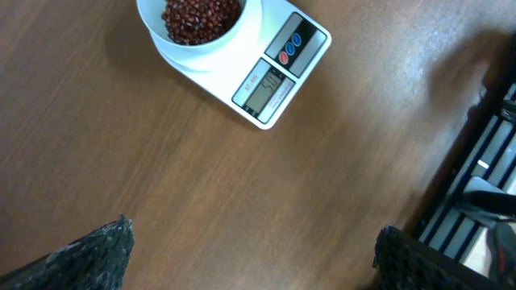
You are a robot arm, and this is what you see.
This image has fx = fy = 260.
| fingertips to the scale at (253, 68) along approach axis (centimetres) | 27 |
